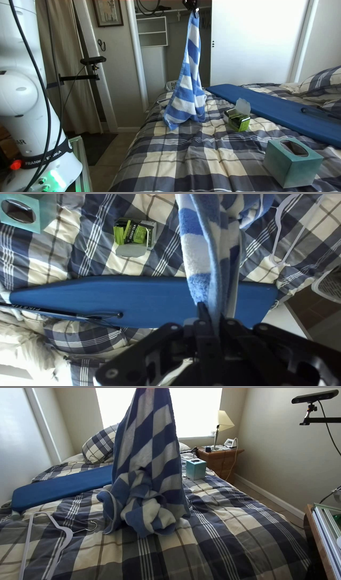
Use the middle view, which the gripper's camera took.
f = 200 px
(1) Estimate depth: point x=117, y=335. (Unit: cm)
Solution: 114.7cm.
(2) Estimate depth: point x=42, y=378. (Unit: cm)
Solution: 115.4cm.
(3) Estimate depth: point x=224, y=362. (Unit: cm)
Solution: 8.7cm.
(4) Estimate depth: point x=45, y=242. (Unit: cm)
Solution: 78.6cm.
